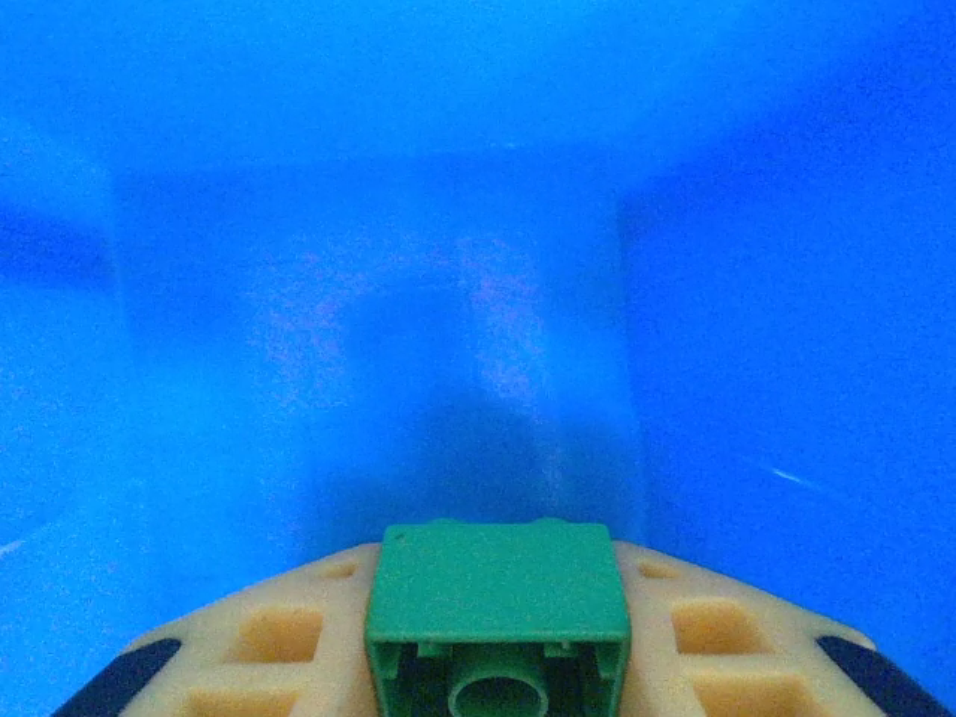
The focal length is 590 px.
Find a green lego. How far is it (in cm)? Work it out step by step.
Location: (499, 620)
Edge pixels: (368, 617), (628, 617)
Size in the image = 628 - 368 = 260 px
True size ≈ 2.9 cm
Distance = focal length * true size / size in the image = 590 * 2.9 / 260 = 6.6 cm
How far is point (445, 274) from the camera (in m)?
0.149
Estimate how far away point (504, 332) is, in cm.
15.2
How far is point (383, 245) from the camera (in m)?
0.147
